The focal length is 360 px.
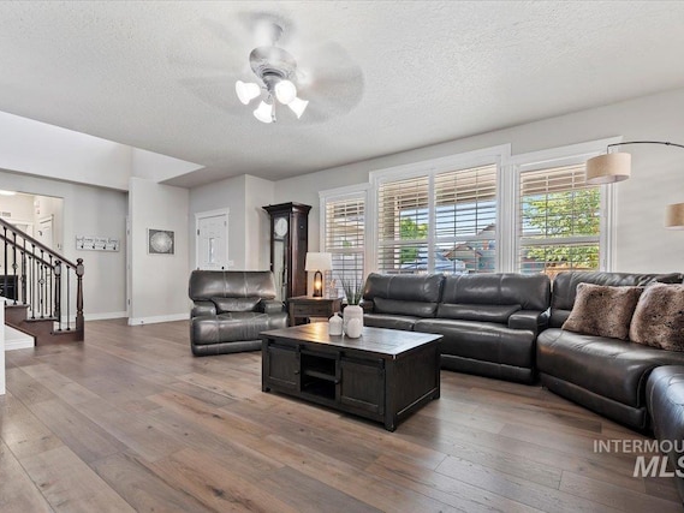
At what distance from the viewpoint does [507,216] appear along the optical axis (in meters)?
4.07

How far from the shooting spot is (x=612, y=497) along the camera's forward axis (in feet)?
4.91

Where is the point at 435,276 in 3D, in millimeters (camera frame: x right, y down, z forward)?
(1131, 244, 4256)

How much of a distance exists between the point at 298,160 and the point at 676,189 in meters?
4.42

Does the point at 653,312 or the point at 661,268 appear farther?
the point at 661,268

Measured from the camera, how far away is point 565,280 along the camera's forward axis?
335 cm

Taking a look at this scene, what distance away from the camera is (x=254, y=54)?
8.55ft

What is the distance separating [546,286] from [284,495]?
3045mm

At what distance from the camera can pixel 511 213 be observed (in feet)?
13.3

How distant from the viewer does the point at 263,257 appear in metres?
6.54

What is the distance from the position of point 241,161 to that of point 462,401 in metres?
4.58

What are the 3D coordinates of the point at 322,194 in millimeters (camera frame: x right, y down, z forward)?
(-303, -1019, 5854)

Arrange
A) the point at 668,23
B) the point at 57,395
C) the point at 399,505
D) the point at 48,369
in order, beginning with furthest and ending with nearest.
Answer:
the point at 48,369, the point at 57,395, the point at 668,23, the point at 399,505

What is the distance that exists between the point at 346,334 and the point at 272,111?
1889 mm

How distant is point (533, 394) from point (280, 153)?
4197 millimetres

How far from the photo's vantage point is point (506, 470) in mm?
1729

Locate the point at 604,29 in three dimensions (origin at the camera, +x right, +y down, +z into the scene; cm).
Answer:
(176, -152, 233)

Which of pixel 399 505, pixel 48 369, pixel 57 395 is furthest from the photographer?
pixel 48 369

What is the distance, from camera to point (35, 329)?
4761mm

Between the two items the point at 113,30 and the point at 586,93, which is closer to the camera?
the point at 113,30

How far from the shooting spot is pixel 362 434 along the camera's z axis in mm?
2141

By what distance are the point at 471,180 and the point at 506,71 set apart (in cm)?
163
